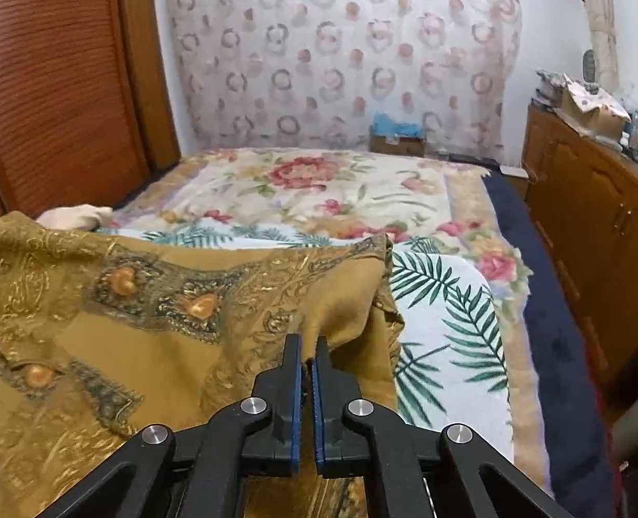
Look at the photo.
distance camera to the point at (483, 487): 4.7 cm
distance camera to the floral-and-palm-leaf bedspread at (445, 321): 24.9 cm
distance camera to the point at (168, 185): 112.1 cm
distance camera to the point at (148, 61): 153.6 cm
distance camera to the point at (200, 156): 133.9 cm
